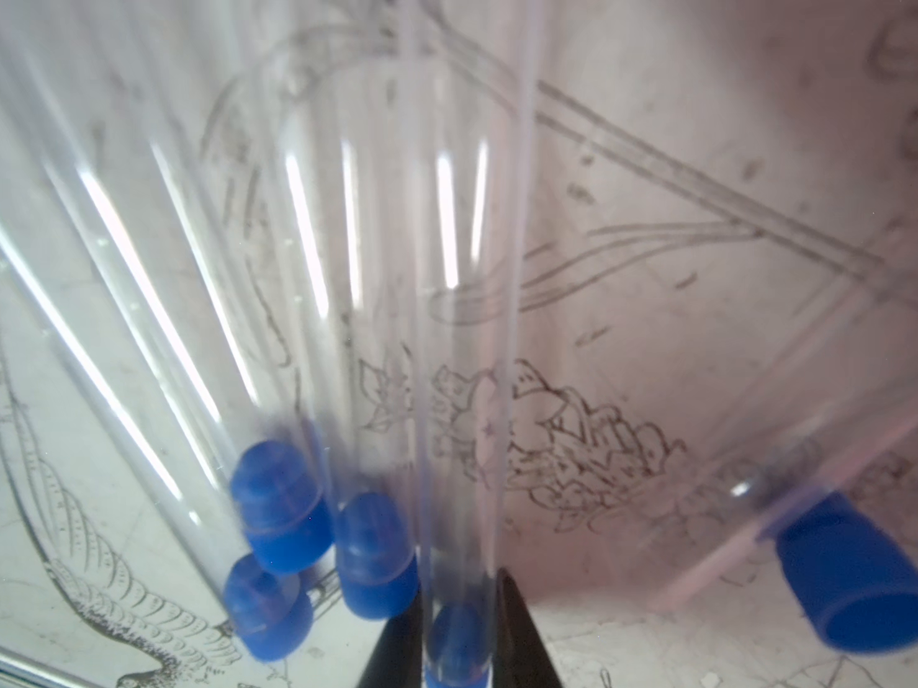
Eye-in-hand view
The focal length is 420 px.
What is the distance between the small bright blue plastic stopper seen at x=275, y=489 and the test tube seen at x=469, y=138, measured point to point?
0.06m

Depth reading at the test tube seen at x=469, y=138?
0.05m

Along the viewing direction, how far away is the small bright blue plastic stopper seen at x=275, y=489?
0.07m

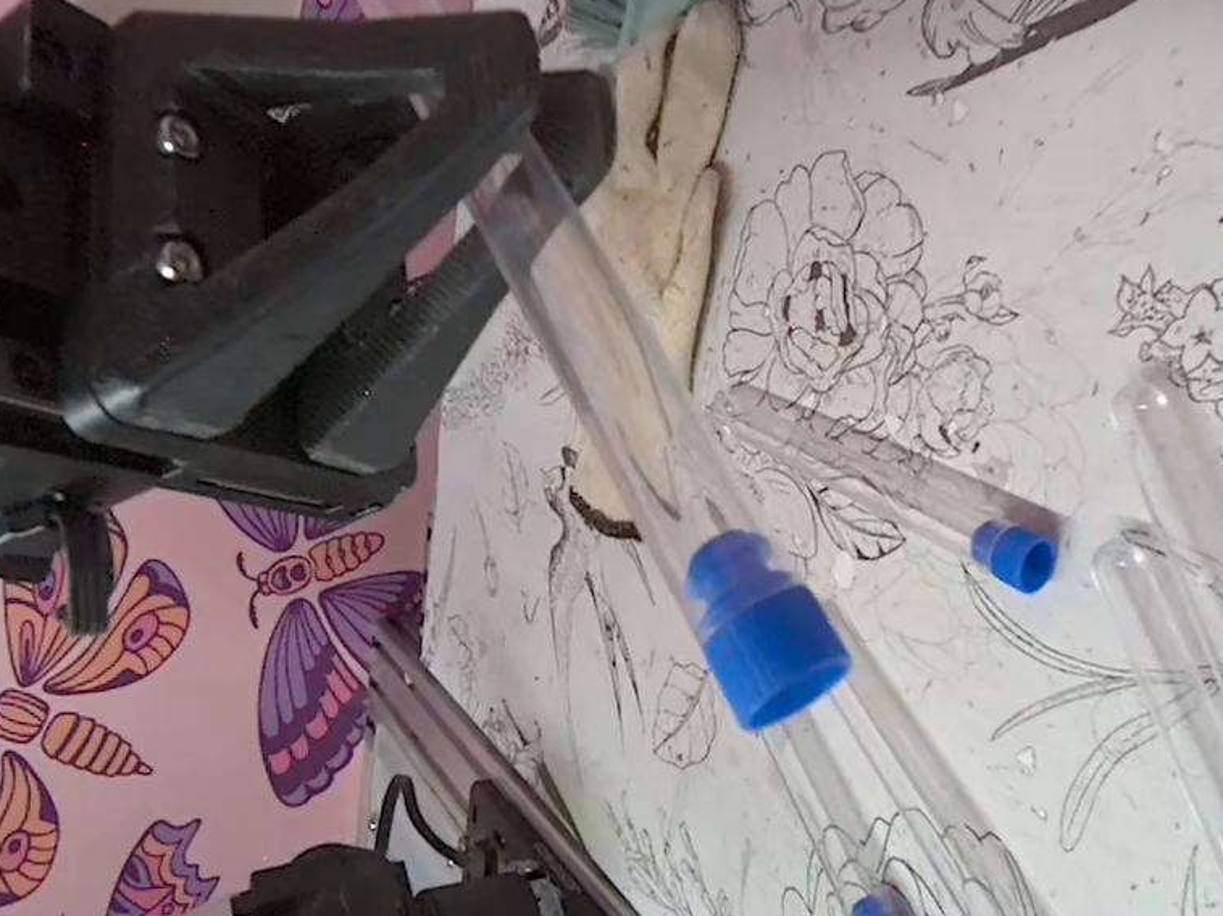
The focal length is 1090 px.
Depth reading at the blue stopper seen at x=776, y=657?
0.13m

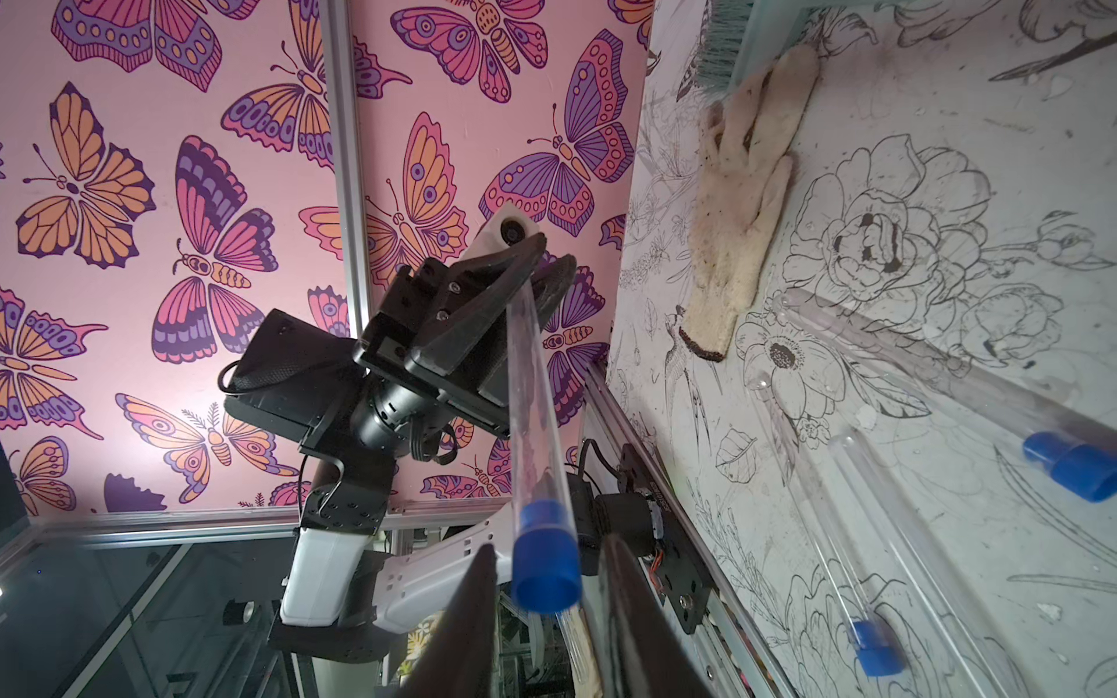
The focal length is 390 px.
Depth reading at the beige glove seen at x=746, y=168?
0.29m

